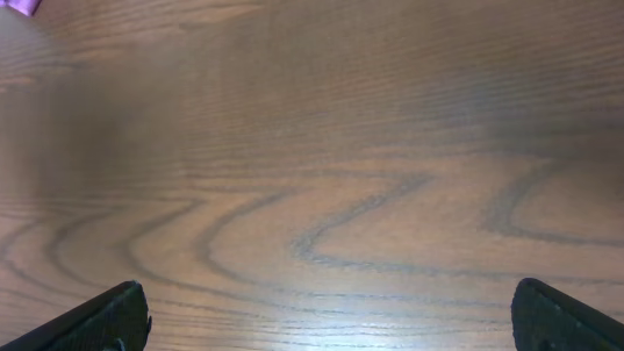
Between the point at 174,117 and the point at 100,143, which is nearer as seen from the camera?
the point at 174,117

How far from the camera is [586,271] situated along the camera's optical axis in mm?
211

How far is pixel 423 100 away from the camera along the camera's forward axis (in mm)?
270

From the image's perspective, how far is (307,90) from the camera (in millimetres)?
313

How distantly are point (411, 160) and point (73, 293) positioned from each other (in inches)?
14.01

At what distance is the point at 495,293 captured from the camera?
0.749ft

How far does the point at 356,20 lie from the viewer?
30.6 centimetres

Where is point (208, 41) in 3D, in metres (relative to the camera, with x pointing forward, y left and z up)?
(0.372, 0.101, 0.132)

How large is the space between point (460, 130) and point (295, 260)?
15.3 cm

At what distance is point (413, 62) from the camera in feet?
0.91

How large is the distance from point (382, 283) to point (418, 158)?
3.54 inches

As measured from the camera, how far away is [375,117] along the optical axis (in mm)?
283

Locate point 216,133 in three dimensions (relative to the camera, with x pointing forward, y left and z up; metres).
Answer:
(0.345, 0.086, 0.039)

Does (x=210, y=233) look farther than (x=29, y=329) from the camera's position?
No

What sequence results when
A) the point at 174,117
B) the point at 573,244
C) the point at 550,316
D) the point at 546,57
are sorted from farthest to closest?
1. the point at 174,117
2. the point at 546,57
3. the point at 573,244
4. the point at 550,316

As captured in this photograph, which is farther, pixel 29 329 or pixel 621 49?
pixel 29 329

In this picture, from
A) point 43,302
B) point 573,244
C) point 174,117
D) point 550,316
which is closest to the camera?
point 550,316

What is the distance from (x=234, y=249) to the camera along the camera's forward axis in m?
0.31

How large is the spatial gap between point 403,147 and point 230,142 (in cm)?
15.3

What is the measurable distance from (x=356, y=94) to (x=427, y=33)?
0.07m

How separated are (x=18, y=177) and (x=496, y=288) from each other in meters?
0.53

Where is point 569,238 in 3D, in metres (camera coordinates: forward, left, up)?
(0.217, -0.153, -0.037)

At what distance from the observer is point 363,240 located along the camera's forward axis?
0.27m
